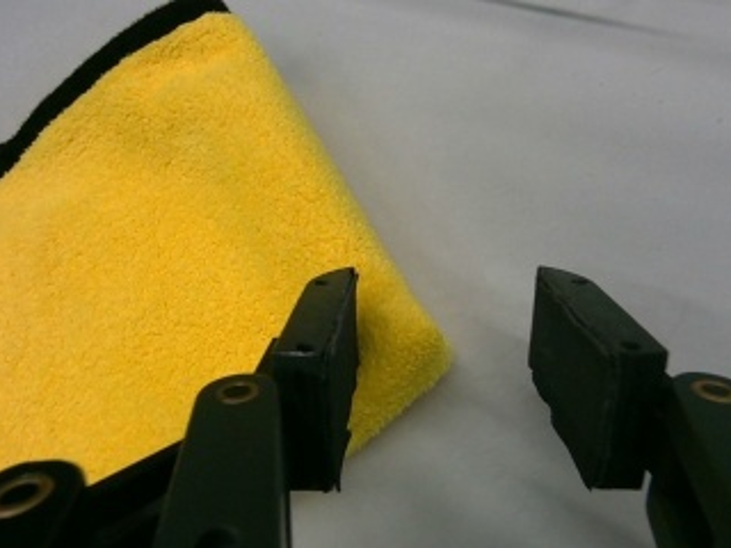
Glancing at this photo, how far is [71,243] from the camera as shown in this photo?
15.6 cm

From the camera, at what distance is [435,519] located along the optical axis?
0.365ft

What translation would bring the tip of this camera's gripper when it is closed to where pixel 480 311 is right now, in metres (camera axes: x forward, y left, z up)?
(0.020, -0.014, -0.002)

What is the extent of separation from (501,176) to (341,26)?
4.03 inches

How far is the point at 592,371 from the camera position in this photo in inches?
2.81

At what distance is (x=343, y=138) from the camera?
0.568 feet

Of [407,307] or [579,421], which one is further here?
[407,307]

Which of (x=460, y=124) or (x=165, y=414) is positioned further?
(x=460, y=124)

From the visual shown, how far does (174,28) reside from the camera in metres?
0.163

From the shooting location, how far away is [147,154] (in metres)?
0.160

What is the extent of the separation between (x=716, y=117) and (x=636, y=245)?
0.052 meters

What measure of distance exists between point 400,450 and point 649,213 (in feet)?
0.306

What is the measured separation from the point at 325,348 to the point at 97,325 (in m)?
0.092

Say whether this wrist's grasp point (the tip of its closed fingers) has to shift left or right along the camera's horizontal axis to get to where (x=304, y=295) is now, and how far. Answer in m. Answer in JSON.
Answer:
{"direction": "left", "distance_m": 0.028}

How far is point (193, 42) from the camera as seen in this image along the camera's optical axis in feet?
0.529

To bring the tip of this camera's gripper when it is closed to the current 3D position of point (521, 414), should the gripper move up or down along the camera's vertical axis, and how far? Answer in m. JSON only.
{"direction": "down", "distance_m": 0.025}

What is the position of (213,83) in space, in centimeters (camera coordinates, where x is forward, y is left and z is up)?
(15.1, 4.5, 5.7)

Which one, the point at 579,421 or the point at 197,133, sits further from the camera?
the point at 197,133

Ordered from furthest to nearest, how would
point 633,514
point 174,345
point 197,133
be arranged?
1. point 197,133
2. point 174,345
3. point 633,514

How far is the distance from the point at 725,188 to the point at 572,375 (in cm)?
9.3

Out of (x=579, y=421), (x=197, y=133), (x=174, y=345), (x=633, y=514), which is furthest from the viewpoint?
(x=197, y=133)

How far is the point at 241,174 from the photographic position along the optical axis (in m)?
0.138

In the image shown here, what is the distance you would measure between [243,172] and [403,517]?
3.82 inches

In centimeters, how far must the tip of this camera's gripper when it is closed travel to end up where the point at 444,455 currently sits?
3.5

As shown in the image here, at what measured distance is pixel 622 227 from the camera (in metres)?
0.132

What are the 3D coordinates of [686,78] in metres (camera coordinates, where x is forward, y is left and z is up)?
(0.150, -0.102, 0.062)

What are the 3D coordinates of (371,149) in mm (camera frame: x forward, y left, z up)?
(168, -2, 42)
